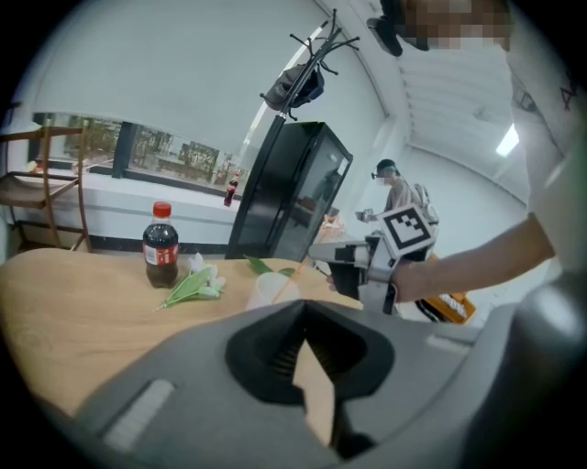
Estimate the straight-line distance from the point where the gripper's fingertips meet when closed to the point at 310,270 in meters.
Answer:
0.391

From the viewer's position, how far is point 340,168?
777 mm

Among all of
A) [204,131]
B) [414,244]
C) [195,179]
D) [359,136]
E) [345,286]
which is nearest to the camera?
[414,244]

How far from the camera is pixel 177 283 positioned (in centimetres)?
19.7

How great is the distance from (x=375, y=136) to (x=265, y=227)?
7.226 feet

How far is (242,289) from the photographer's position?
283 mm

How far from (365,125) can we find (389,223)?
6.713ft

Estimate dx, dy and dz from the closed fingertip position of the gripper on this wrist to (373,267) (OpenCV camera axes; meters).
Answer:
(0.082, -0.010, 0.040)

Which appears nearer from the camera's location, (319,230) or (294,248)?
(294,248)

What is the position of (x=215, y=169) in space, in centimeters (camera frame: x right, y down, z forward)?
(-61.5, -46.6, 89.8)

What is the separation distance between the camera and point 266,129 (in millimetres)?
895

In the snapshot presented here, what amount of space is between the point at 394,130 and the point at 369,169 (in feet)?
2.678

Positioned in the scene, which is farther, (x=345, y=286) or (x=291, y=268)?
(x=291, y=268)

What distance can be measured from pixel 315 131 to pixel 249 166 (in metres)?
0.621

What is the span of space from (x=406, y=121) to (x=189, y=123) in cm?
293.9

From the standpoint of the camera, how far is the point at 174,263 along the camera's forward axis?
185 mm

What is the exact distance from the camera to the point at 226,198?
888mm

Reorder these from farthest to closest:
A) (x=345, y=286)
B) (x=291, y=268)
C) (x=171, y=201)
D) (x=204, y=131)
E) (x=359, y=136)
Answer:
(x=359, y=136) → (x=204, y=131) → (x=171, y=201) → (x=291, y=268) → (x=345, y=286)

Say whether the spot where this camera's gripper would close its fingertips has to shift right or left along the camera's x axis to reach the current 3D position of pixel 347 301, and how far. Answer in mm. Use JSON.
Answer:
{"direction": "right", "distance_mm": 147}

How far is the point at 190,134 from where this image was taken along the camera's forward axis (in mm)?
619

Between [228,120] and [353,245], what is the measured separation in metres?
1.070

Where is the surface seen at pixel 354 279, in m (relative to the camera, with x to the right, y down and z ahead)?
(0.091, 0.078, 0.208)

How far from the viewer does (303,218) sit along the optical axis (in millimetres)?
787

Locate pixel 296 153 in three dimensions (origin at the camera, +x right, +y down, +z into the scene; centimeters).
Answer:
(-0.7, -39.1, 63.4)

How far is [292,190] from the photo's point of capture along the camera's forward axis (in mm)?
646

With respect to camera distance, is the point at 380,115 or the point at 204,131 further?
the point at 380,115

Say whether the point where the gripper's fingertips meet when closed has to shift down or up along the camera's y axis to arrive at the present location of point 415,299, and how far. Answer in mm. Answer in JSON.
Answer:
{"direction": "down", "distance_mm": 39}
